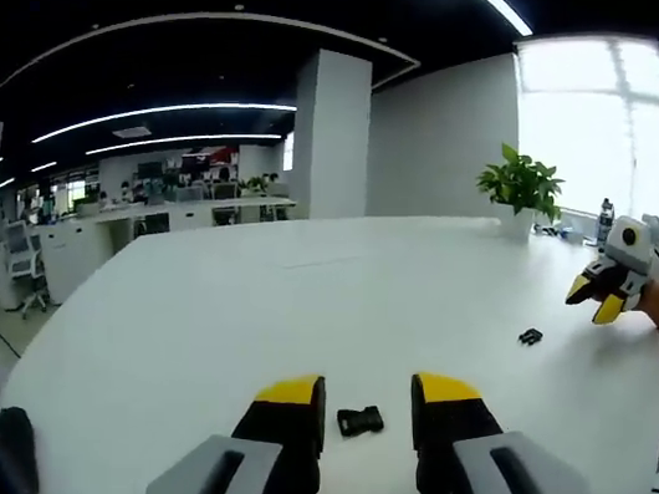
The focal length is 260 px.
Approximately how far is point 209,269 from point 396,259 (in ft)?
1.251

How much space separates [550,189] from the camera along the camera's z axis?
0.734 m

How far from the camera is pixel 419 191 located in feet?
10.486

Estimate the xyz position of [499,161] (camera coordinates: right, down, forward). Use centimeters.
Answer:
(168.0, -89.3, 215.7)

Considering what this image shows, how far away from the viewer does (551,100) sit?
5.013 feet

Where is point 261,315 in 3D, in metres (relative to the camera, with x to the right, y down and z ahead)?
(-0.084, 0.082, 0.308)

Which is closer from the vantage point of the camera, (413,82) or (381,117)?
(413,82)

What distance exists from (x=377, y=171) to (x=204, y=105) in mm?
3458

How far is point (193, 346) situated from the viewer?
232mm

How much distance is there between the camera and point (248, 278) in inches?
16.89

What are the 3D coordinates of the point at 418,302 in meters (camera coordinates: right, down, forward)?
(0.121, 0.077, 0.342)

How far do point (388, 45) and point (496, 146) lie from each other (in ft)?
6.047

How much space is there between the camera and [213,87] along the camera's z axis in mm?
3600

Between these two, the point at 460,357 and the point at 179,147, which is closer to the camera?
the point at 460,357

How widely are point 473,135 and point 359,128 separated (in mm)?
1389

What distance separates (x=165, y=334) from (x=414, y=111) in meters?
3.735

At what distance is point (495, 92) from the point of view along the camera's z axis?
2.038 m

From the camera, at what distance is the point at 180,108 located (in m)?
3.968

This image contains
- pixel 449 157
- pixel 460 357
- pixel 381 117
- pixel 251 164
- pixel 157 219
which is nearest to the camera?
pixel 460 357

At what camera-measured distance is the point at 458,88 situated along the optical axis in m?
2.460

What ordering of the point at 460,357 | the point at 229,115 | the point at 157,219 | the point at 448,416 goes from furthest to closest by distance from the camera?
the point at 229,115, the point at 157,219, the point at 460,357, the point at 448,416

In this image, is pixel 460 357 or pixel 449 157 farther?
pixel 449 157

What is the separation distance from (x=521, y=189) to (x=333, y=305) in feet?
2.945
